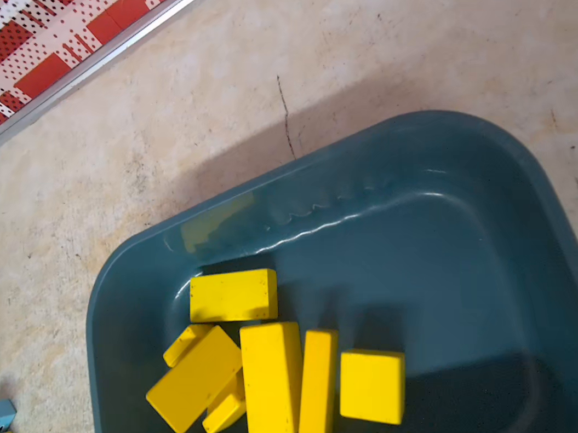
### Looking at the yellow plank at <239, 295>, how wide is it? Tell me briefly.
Width-wise, the yellow plank at <239, 295> comes in at 0.029 m.

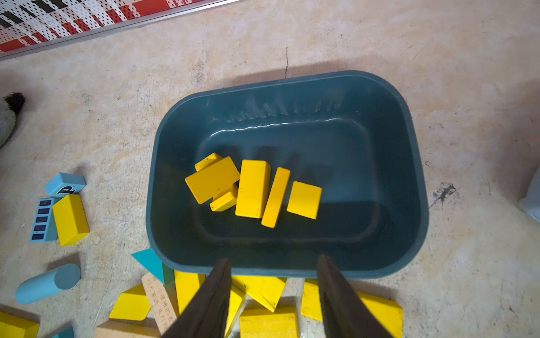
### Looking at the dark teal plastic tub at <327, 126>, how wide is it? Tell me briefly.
Width-wise, the dark teal plastic tub at <327, 126> comes in at 0.165 m.

